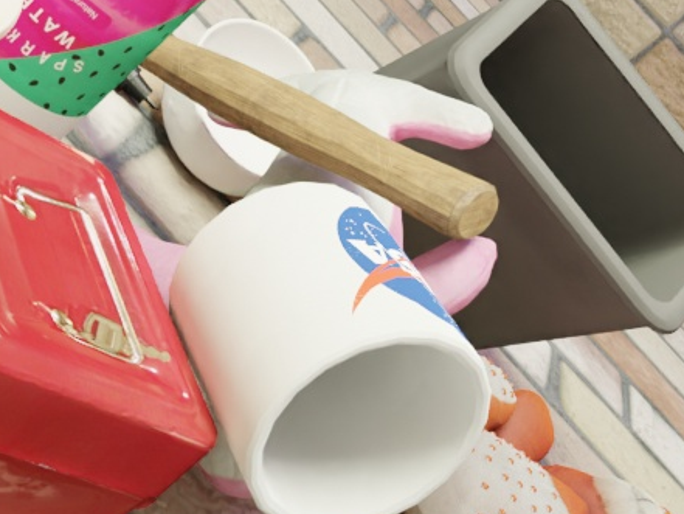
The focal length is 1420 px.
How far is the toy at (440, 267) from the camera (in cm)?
68.8
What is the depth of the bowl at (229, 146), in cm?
84.0
